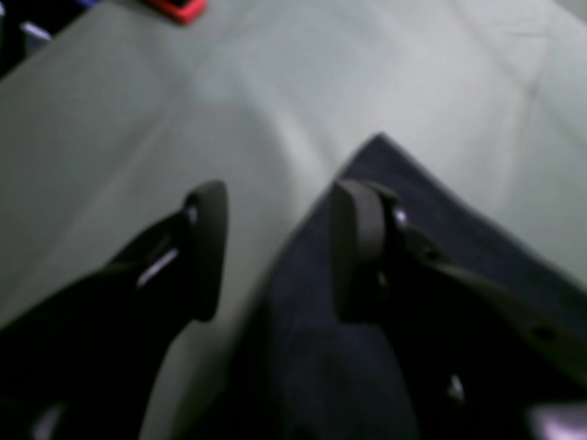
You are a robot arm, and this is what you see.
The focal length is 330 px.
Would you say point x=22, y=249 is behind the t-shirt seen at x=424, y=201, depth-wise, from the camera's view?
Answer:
no
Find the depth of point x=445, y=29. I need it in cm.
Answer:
31.3
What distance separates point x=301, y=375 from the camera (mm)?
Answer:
167
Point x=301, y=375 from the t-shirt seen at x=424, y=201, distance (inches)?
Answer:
5.7
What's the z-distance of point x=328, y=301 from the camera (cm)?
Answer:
18.9
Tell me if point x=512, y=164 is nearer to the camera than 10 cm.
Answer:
no
